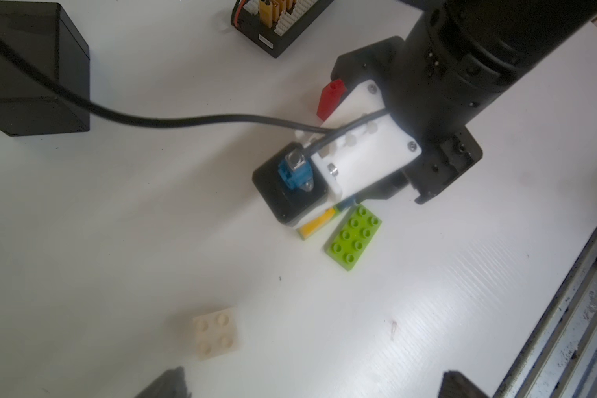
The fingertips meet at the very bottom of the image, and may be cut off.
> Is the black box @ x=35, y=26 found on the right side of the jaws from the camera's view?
nope
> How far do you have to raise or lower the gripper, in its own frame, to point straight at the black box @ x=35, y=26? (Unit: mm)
up: 136 mm
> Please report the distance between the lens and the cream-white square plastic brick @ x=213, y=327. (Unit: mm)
204 mm
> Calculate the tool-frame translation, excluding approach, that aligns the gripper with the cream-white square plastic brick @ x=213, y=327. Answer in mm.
left: 77 mm, then down: 64 mm
